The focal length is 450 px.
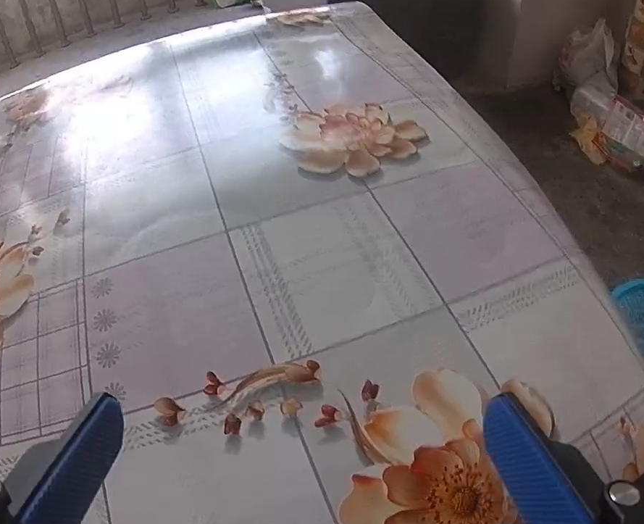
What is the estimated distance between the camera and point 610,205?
989 mm

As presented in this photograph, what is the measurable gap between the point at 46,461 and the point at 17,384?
183 millimetres

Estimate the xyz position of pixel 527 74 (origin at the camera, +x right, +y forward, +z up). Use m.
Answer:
(0.706, 1.310, 0.640)

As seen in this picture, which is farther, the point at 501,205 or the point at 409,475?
the point at 501,205

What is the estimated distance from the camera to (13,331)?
0.228 m

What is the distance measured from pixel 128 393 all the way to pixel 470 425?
0.561 ft

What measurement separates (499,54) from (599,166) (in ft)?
1.619

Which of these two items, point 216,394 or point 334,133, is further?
point 334,133

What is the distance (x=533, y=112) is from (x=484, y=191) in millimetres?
1187

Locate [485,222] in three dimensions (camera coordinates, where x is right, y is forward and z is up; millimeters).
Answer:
(109, 281, 26)

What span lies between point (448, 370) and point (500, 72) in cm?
140.2

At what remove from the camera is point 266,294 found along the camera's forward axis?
24.6 centimetres

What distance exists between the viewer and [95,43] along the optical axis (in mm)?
1792

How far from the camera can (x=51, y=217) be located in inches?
11.44

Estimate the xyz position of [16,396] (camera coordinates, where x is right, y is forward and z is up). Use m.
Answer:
(-0.172, 0.200, -0.075)

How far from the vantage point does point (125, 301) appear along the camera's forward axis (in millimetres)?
244

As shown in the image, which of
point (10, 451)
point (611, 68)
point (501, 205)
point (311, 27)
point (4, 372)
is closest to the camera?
point (10, 451)

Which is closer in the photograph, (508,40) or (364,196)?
(364,196)

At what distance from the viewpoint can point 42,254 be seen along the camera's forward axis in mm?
269

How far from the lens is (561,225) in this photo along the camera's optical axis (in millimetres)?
289

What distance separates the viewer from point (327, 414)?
0.201 meters

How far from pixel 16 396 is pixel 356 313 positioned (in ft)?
0.657

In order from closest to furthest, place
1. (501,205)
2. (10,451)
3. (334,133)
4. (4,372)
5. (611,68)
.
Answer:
(10,451) → (4,372) → (501,205) → (334,133) → (611,68)
